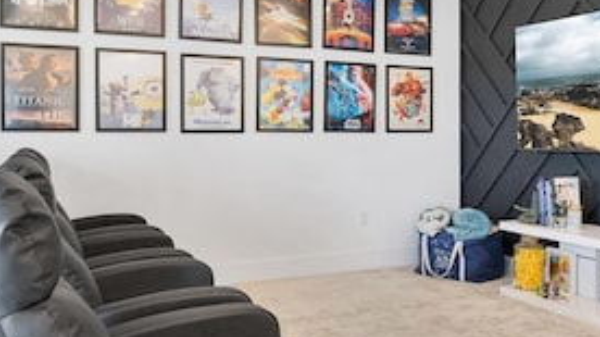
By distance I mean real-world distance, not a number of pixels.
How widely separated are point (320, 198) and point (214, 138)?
950 millimetres

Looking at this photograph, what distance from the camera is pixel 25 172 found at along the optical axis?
2237 millimetres

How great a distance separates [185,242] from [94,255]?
5.04 ft

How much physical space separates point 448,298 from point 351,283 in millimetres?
745

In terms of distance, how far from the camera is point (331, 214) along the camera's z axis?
5168 millimetres

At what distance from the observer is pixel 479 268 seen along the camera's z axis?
4.84m

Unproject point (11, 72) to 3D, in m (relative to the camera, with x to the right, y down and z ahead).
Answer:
(-1.76, -0.60, 4.28)

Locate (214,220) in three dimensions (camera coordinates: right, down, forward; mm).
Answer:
(-587, 360, 4805)

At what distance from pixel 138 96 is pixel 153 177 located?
551 millimetres

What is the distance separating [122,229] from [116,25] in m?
1.59

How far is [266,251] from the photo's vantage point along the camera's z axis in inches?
196

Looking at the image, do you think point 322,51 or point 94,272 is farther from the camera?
point 322,51

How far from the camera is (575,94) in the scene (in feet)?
13.9

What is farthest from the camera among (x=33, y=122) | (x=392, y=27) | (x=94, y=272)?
(x=392, y=27)

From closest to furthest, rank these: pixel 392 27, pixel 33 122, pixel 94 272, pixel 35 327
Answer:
pixel 35 327 → pixel 94 272 → pixel 33 122 → pixel 392 27

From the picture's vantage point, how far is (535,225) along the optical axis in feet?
14.3

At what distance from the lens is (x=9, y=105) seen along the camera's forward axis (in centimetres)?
429

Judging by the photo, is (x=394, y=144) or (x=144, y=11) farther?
(x=394, y=144)

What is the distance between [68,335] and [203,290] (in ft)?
3.51

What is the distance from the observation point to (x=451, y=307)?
4.14 m

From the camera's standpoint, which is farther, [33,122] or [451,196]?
[451,196]

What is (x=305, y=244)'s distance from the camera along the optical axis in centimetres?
509

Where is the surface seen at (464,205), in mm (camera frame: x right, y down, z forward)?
(1421, 314, 5615)
